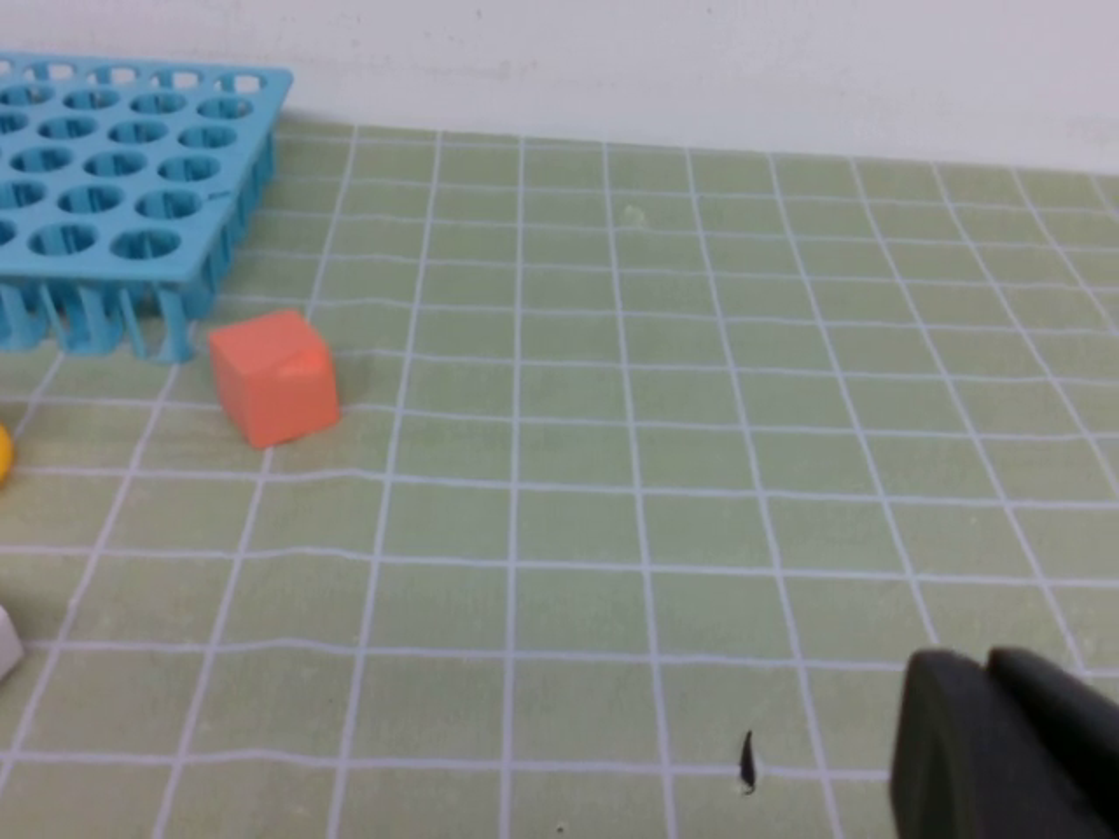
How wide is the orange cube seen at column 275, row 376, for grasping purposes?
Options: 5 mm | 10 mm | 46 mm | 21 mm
46 mm

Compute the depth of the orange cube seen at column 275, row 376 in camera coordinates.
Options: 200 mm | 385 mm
385 mm

